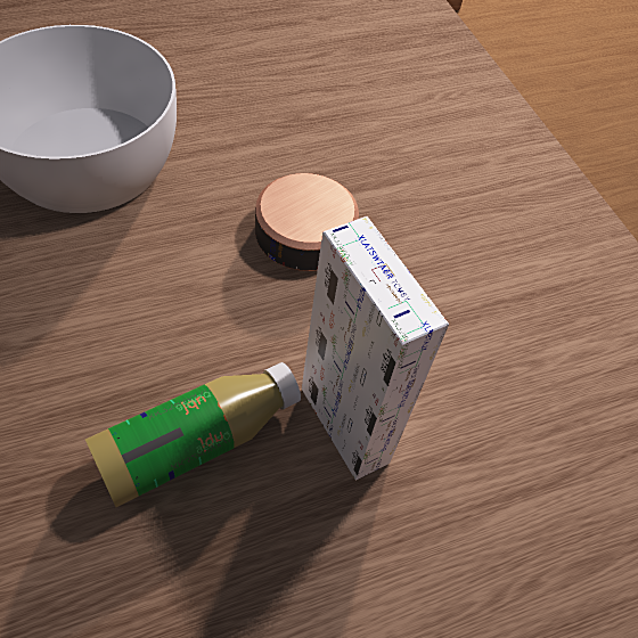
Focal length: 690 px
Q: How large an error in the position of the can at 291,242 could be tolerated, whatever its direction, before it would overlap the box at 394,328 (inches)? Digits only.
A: 3.8
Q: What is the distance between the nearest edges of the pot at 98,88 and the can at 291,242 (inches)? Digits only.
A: 3.5
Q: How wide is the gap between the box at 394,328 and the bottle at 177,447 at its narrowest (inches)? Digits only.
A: 0.4
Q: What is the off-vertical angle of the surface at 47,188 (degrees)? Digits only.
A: 9
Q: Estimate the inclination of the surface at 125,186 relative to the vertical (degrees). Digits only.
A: 15
